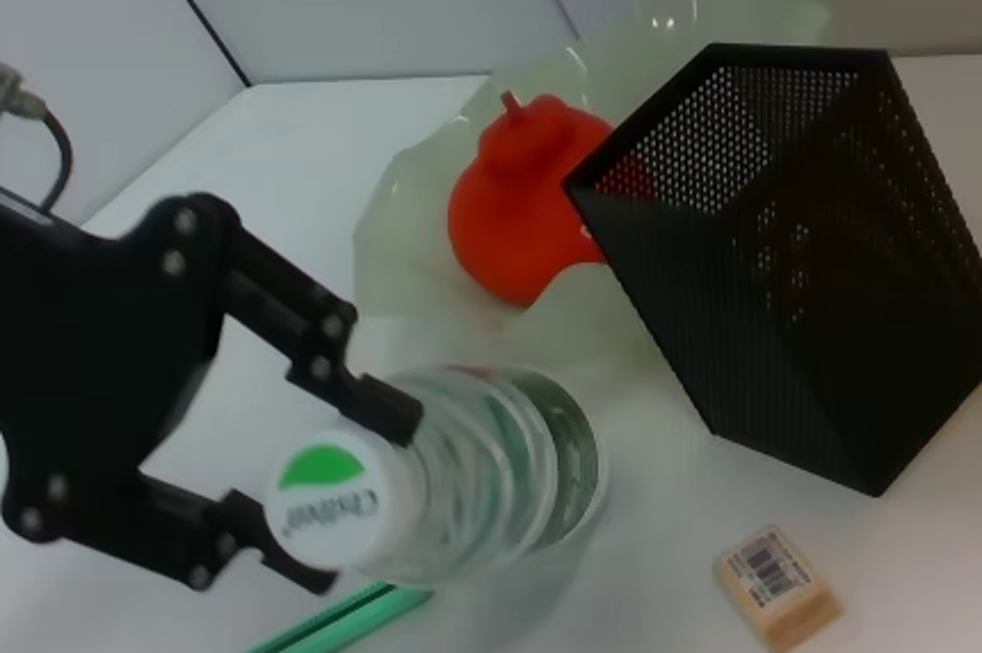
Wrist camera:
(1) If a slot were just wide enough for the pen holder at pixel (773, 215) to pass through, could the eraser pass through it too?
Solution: Yes
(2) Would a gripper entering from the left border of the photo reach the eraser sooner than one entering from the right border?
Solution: No
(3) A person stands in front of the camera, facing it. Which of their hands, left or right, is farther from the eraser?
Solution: Right
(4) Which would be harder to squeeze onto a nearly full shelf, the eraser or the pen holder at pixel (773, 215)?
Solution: The pen holder
